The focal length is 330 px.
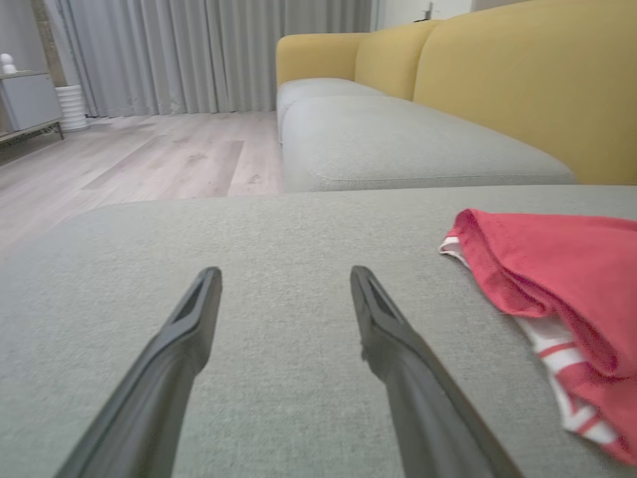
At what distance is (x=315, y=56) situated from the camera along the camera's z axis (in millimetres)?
2538

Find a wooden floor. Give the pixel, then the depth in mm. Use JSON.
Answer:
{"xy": [60, 173], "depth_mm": 1650}

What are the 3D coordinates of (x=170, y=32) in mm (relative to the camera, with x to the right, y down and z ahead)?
(-1444, -2027, 3056)

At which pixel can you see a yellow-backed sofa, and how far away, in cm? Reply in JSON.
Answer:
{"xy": [524, 87], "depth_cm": 87.9}

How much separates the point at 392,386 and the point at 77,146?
2827mm

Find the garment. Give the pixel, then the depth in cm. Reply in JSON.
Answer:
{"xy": [597, 299], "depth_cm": 18.9}

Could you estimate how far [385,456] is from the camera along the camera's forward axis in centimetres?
14.7

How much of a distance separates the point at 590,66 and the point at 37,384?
3.257 feet

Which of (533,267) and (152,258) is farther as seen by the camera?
(152,258)

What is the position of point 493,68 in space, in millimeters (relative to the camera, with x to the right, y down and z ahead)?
(511, -500, 1005)

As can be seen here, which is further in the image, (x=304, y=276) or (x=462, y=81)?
(x=462, y=81)

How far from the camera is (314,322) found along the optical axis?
0.212m

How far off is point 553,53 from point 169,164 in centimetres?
171.3

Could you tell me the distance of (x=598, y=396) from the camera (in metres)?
0.161

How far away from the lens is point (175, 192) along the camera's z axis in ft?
4.691

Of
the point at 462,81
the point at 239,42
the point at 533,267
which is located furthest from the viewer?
the point at 239,42

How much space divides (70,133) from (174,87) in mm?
1168

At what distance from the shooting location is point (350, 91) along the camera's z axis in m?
1.710

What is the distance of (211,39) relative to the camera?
3.143 m

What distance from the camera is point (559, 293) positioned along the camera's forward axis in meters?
0.193
